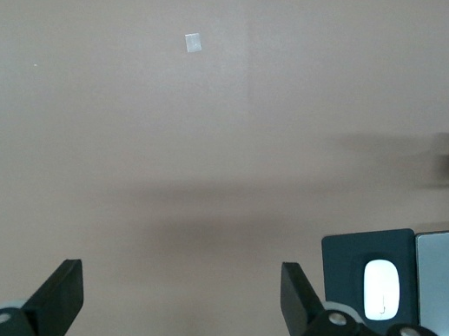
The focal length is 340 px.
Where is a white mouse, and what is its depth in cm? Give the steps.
Position in the image: (381, 285)
Endpoints: (364, 289), (399, 289)
Span in pixels = 399 - 364 = 35 px
Real span: about 5.8 cm
Distance from the camera = focal length * real span / span in pixels = 340 * 5.8 / 35 = 56.3 cm
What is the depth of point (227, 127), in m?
0.581
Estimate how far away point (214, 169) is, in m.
0.590
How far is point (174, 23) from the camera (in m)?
0.565
